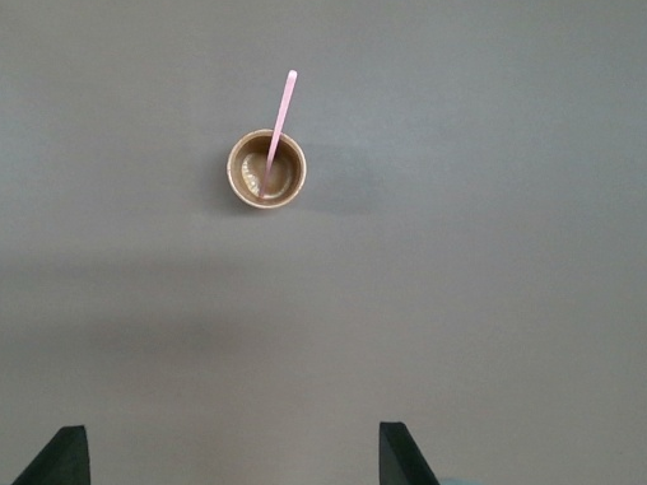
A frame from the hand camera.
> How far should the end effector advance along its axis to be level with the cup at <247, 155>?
Approximately 41.9 centimetres
